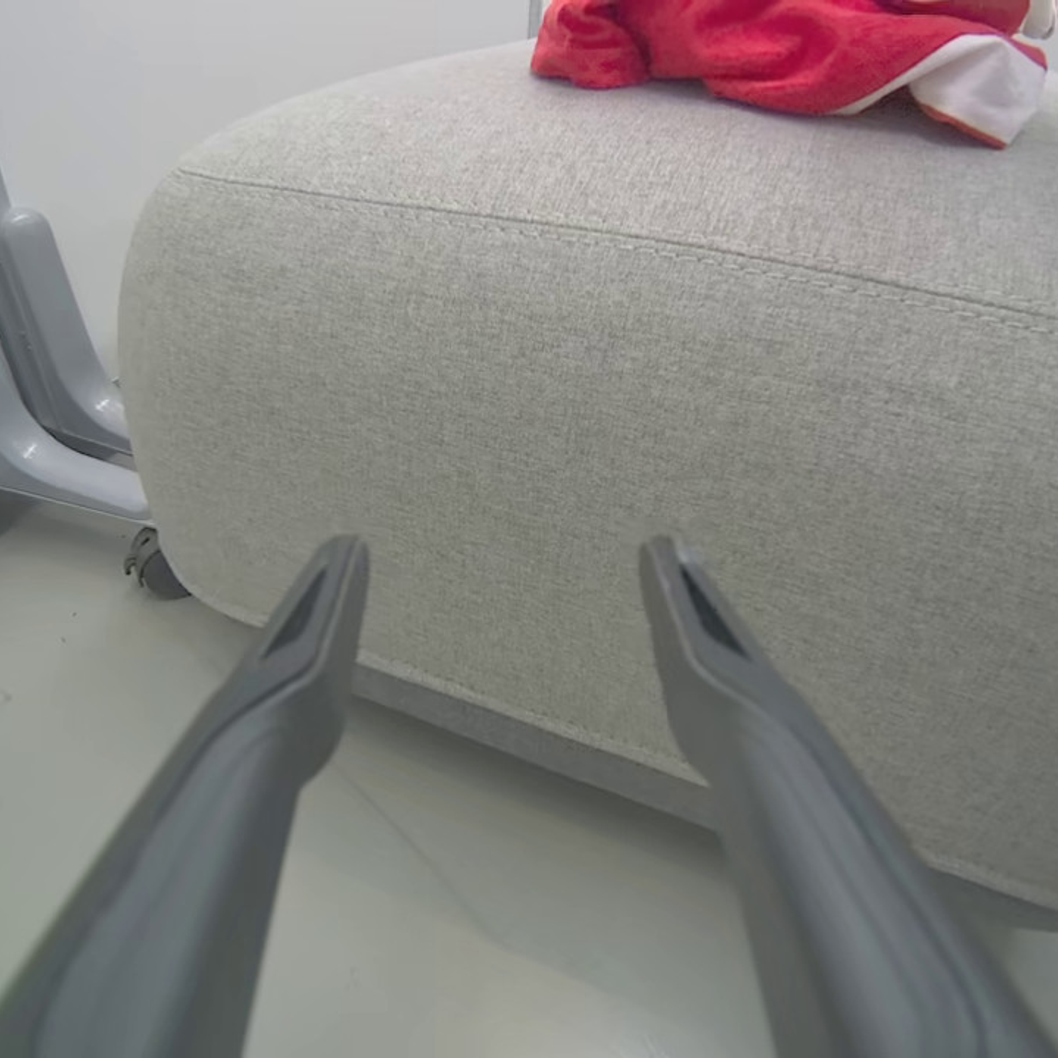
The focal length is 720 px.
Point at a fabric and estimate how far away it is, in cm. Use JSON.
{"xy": [803, 56], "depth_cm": 25.8}
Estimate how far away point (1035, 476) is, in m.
0.20
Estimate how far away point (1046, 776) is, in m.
0.24
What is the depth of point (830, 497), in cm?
22.5
